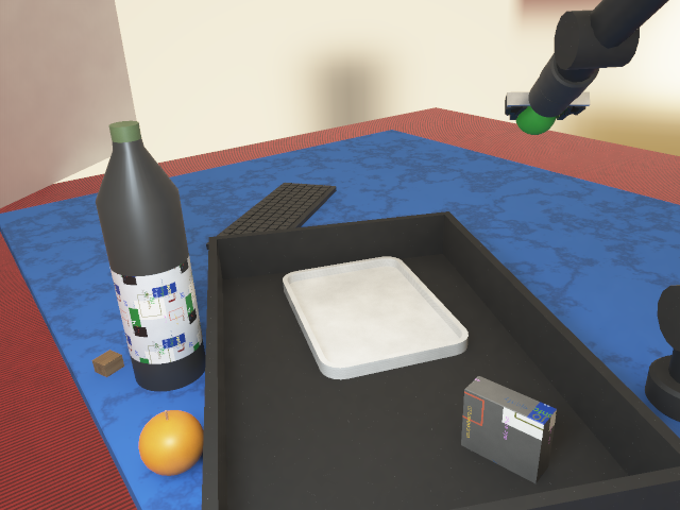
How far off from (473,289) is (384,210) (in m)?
0.37

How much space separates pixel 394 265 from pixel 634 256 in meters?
0.40

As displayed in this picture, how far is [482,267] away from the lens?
853 mm

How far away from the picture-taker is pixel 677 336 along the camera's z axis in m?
0.61

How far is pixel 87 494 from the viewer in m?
1.78

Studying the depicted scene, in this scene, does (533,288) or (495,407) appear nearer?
(495,407)

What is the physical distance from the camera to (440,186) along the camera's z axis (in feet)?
4.44

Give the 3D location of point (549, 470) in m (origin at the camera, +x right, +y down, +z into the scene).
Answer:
(0.202, 0.207, 0.572)

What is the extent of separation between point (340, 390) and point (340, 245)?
33.3 centimetres

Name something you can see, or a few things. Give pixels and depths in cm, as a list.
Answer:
- bottle (150, 265): 64.1 cm
- tray (371, 318): 83.2 cm
- block (108, 363): 73.7 cm
- keyboard (282, 208): 121.2 cm

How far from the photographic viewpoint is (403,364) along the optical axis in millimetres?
730

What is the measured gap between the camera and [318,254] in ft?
3.21

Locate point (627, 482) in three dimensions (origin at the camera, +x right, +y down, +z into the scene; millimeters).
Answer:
(224, 178, 463)

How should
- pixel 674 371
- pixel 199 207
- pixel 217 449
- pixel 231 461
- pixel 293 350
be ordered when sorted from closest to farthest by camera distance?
pixel 217 449 → pixel 231 461 → pixel 674 371 → pixel 293 350 → pixel 199 207

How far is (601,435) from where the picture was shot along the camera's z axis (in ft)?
1.96

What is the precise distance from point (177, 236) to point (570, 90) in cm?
55.7

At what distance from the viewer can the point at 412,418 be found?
646mm

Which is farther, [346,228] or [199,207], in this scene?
[199,207]
